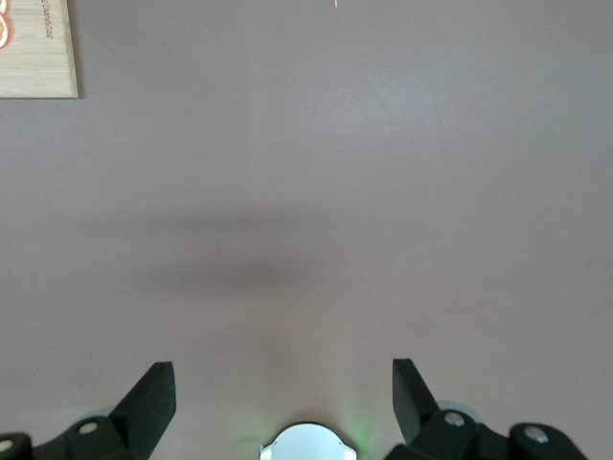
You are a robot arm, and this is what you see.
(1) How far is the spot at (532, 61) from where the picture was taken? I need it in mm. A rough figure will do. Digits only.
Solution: 567
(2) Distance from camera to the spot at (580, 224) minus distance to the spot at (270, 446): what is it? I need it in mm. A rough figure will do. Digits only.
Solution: -102
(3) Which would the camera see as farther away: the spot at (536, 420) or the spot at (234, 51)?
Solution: spot at (536, 420)
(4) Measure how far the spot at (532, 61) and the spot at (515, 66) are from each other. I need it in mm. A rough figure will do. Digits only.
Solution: 25
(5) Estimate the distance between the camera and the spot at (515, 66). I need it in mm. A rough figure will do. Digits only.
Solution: 570
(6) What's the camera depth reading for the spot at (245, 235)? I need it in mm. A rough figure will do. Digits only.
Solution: 643
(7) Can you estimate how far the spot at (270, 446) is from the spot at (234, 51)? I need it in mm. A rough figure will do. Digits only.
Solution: 718
